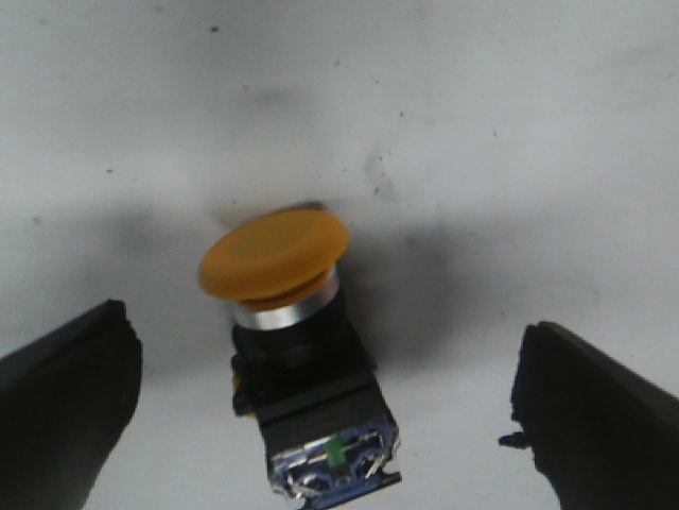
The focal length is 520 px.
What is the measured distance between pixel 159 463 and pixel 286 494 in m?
0.048

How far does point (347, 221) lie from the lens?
15.2 centimetres

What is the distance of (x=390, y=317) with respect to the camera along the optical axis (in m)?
0.164

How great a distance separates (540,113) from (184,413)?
0.140 m

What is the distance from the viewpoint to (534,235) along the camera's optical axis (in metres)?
0.167

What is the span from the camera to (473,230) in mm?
162

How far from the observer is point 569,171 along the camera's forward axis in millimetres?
163

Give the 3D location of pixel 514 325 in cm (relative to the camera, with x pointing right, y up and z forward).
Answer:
(5.8, -3.1, 17.5)

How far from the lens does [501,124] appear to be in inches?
6.09

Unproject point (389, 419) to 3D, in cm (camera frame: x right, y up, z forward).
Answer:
(1.3, -5.0, 13.9)

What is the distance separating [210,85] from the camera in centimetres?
13.5

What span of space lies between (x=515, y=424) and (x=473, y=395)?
2.2 centimetres

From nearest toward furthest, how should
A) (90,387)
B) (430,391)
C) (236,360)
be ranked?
(90,387)
(236,360)
(430,391)

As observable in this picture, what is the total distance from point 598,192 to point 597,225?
0.036 feet

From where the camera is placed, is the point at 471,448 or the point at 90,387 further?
the point at 471,448

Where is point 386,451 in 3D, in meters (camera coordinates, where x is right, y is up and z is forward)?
(0.013, -0.059, 0.142)

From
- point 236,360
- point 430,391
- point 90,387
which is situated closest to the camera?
point 90,387

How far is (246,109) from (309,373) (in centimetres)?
7.1

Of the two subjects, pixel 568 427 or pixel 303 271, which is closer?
pixel 568 427

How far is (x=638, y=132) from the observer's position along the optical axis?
0.164m

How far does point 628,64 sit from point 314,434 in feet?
0.460

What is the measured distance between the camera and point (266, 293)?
0.124 meters
